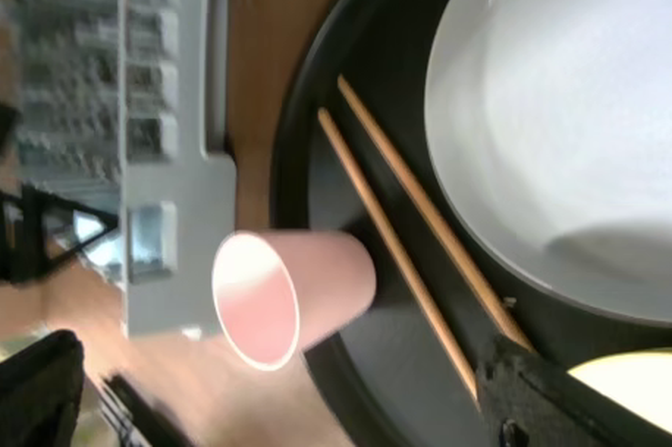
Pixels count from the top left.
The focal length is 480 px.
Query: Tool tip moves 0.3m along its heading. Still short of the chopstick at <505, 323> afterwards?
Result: No
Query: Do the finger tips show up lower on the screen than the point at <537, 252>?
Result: Yes
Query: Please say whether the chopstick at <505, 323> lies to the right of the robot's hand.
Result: Yes
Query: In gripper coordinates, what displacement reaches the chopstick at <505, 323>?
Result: Right by 0.118m, down by 0.099m, forward by 0.124m
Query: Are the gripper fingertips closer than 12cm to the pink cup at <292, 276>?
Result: No
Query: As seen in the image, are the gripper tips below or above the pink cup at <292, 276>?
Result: Below
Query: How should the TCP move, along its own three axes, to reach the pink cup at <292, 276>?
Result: Right by 0.007m, down by 0.080m, forward by 0.139m
